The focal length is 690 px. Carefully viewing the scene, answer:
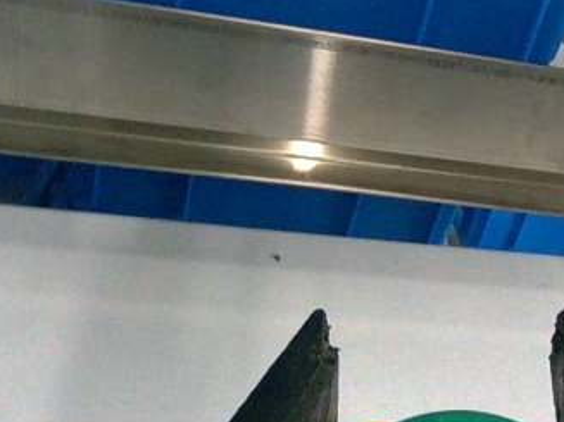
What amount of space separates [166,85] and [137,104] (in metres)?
0.020

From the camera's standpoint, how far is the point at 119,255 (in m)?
0.456

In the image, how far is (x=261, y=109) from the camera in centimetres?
37.6

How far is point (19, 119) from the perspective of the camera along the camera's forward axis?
38.5 cm

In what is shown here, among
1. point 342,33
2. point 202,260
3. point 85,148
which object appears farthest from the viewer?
point 202,260

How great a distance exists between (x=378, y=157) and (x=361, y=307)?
0.106 metres

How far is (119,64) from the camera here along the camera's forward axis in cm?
36.1

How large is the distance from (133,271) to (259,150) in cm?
11.8

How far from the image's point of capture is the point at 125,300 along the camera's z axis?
43.1cm

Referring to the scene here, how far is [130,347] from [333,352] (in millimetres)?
338

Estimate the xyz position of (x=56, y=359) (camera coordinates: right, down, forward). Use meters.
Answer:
(-0.120, 0.080, 0.400)

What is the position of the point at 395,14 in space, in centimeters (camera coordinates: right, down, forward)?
(6.2, -10.8, 36.9)

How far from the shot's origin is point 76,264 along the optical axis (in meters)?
0.447

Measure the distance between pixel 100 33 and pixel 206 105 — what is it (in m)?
0.062

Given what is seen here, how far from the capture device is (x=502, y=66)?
358mm

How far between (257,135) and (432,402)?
186 mm

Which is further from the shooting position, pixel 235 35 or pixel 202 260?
pixel 202 260

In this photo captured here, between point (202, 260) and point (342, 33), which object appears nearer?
point (342, 33)

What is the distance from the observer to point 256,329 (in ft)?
1.401

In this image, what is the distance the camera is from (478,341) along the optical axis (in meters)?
0.441

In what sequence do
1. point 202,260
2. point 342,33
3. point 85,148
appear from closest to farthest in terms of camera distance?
1. point 342,33
2. point 85,148
3. point 202,260

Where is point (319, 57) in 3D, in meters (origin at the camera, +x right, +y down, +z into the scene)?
(0.020, -0.080, 0.356)

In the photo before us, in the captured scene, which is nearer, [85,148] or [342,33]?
[342,33]
